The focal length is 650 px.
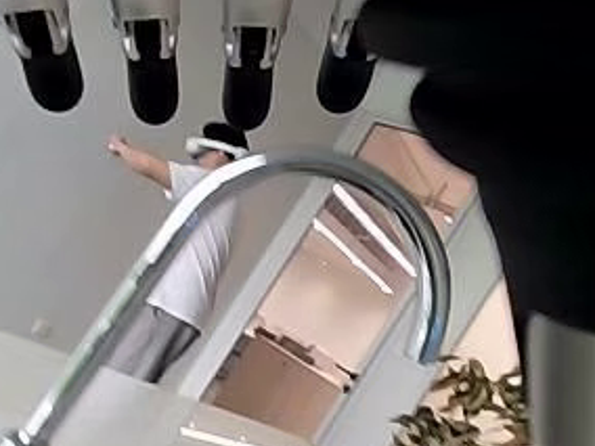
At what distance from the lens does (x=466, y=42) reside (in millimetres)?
55

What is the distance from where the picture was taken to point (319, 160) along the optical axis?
370 mm

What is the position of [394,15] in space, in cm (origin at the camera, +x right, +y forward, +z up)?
(0.8, 5.7, 1.7)

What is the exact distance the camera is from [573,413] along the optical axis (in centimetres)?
7.9

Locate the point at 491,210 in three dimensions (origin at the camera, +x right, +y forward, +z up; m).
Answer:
(0.019, 0.067, 0.001)

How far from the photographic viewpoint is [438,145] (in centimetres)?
6.5

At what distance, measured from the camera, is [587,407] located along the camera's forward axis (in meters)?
0.08

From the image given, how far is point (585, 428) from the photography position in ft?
0.26

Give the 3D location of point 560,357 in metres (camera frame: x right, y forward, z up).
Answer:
(0.029, 0.076, -0.015)

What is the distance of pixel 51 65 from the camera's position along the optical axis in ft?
0.66

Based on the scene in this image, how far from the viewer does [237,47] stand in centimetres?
21.0

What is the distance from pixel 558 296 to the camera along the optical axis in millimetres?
69
